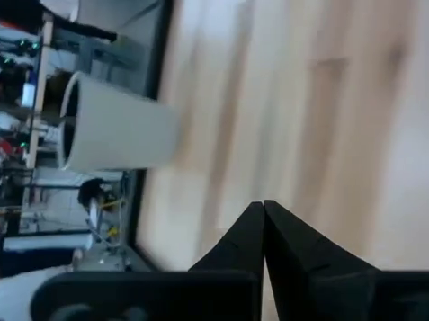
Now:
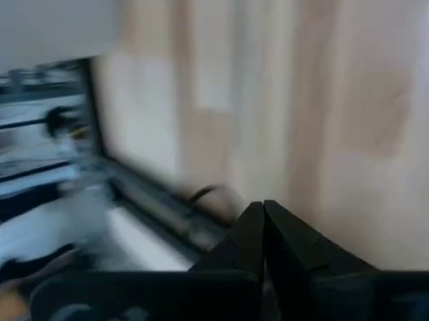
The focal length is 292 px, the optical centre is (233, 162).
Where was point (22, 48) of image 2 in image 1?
[104, 160]
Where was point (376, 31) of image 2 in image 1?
[346, 216]
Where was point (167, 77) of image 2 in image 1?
[201, 199]
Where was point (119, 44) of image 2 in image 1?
[171, 163]
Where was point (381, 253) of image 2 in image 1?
out of view
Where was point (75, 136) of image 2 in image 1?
[104, 207]
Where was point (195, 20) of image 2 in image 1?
[230, 168]
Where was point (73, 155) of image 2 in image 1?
[96, 225]
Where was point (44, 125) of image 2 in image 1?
[78, 191]
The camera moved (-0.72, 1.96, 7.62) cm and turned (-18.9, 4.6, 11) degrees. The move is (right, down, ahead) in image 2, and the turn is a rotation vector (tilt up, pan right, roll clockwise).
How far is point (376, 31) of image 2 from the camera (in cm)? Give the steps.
Match in image 1: (346, 216)
Lens distortion: small
Without the rotation = (346, 216) rotated by (18.9, -4.6, -11) degrees = (319, 99)
Parallax in y = 99 - 31 = 68 px
Pixels from centre = 99 - 162 = -63 px
Depth = (focal length * move down - pixels from centre * move ahead) / parallax = (292 * 1.96 - (-63) * 7.62) / 68 = (572.32 - (-480.06)) / 68 = 1052.38 / 68 = 15.5 cm
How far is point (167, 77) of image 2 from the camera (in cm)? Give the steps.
Match in image 1: (201, 199)
Lens distortion: small
Without the rotation = (201, 199) rotated by (18.9, -4.6, -11) degrees = (175, 110)
Parallax in y = 110 - 77 = 33 px
Pixels from centre = 110 - 162 = -52 px
Depth = (focal length * move down - pixels from centre * move ahead) / parallax = (292 * 1.96 - (-52) * 7.62) / 33 = (572.32 - (-396.24)) / 33 = 968.56 / 33 = 29.4 cm
